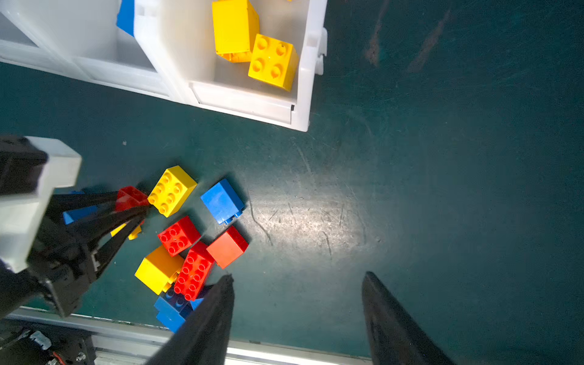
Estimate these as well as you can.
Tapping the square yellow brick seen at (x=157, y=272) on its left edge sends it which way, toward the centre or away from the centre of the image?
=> toward the centre
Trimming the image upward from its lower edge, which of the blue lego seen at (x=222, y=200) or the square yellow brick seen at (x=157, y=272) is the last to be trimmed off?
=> the blue lego
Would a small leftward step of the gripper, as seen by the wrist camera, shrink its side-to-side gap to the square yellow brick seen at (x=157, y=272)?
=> yes
